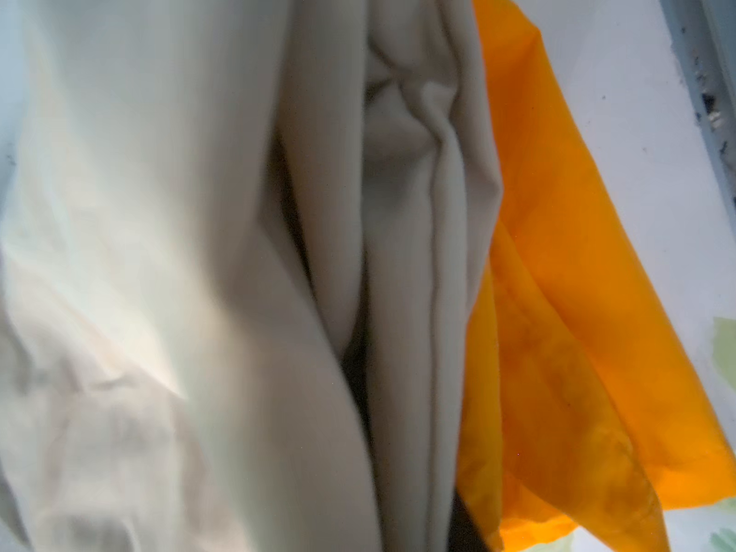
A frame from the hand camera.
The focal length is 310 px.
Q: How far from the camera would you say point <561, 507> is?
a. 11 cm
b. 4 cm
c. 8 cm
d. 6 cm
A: a.
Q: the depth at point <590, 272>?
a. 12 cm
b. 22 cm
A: a.
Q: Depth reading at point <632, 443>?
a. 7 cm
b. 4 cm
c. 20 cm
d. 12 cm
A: d.
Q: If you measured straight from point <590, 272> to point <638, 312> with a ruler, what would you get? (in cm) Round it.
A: 2 cm
